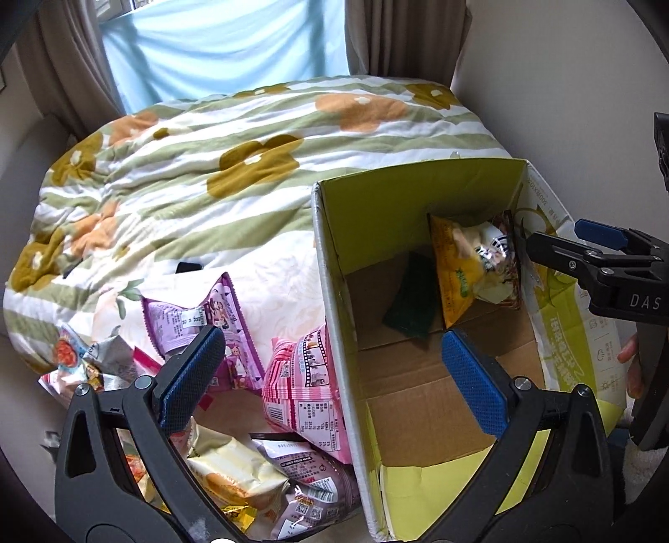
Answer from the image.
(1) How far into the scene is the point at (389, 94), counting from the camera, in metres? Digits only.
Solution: 0.807
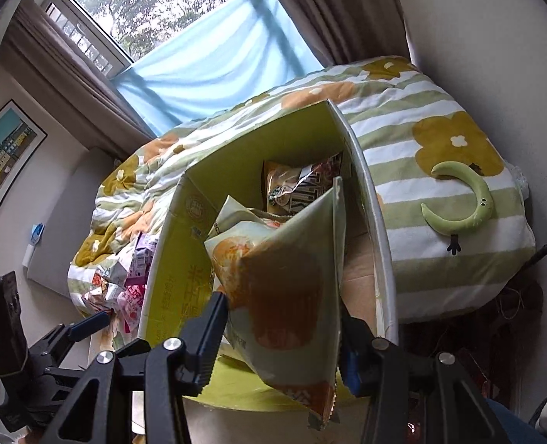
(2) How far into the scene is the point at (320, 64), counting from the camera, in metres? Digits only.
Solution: 1.138
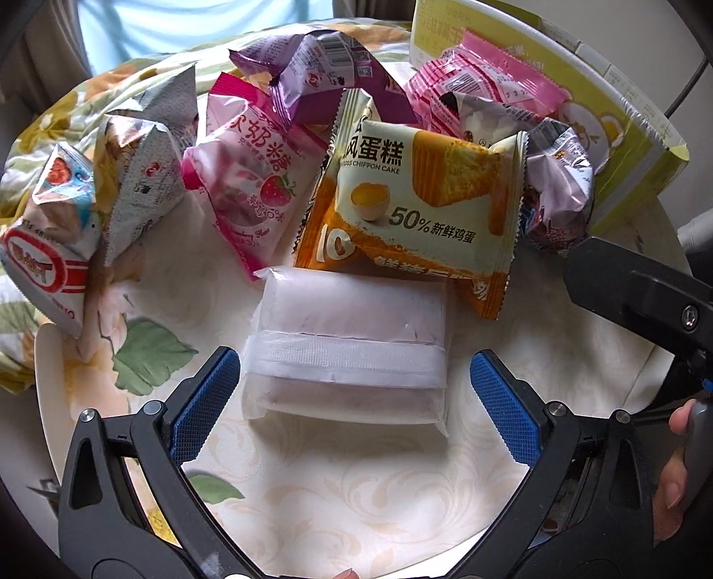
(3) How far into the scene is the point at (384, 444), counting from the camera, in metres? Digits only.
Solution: 0.118
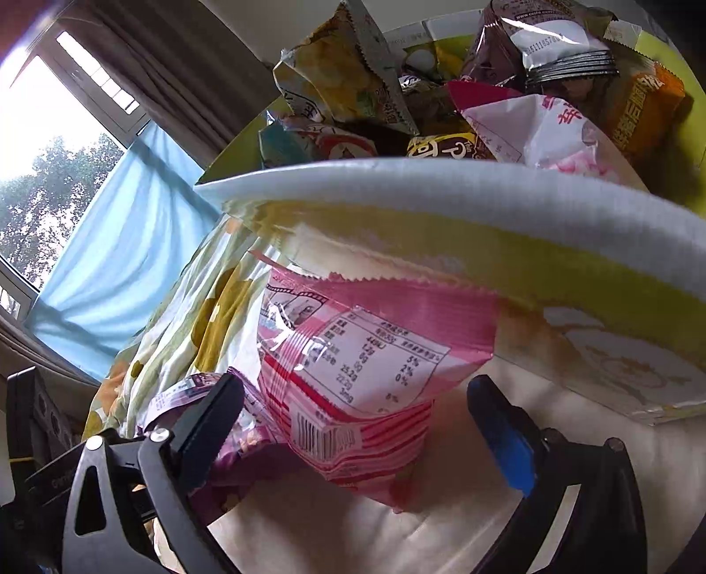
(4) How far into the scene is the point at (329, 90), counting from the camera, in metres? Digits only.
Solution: 0.116
